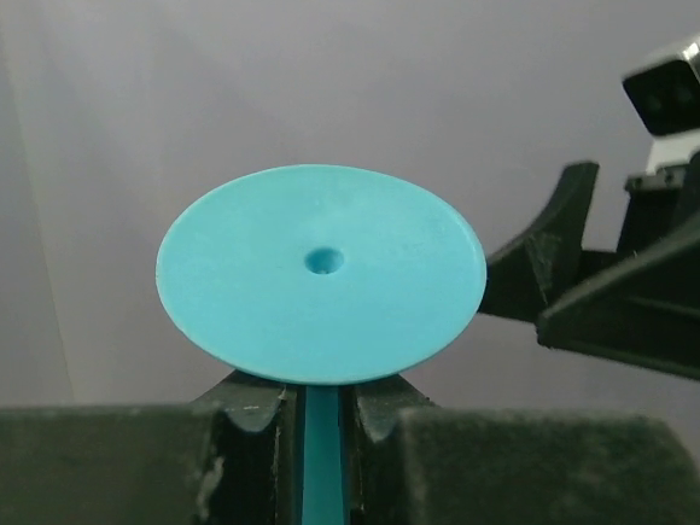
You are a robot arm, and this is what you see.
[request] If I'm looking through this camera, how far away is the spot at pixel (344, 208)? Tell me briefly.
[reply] 4.7 inches or so.
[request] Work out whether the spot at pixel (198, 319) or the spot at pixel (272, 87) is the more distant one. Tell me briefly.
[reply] The spot at pixel (272, 87), I'd say.
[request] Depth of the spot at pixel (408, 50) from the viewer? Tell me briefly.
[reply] 19.1 inches.
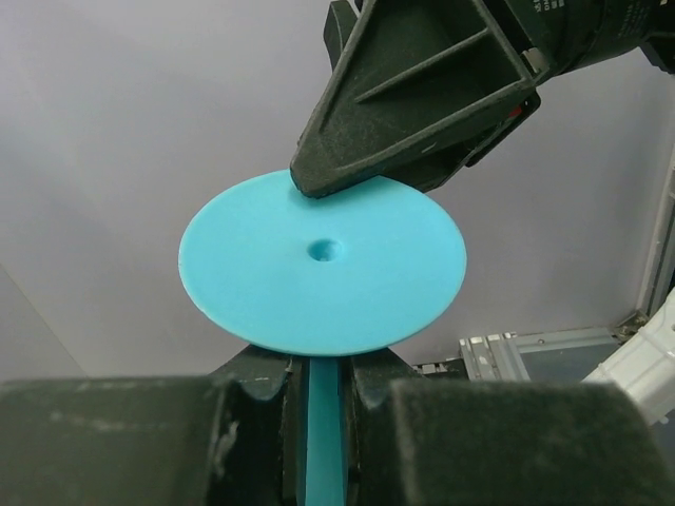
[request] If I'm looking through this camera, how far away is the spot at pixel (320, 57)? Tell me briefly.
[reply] 18.2 inches or so.
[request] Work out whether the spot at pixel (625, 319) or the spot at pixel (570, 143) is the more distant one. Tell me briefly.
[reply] The spot at pixel (625, 319), I'd say.
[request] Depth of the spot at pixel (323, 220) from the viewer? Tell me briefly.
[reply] 4.7 inches.
